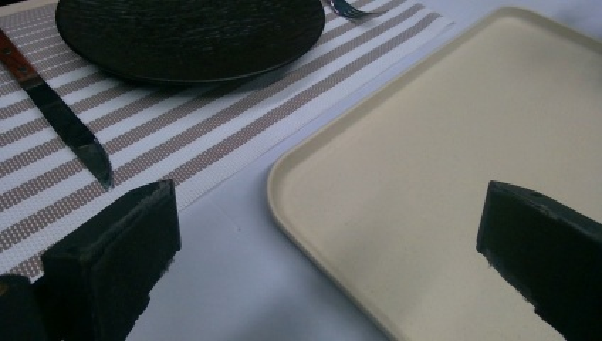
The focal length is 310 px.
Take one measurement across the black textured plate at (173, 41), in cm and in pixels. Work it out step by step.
Real size ≈ 17.4 cm
Edge pixels: (66, 41), (315, 41)
Apparent size = 315 - 66 = 249 px
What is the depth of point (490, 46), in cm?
30.6
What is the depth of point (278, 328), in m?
0.142
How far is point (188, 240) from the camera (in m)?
0.161
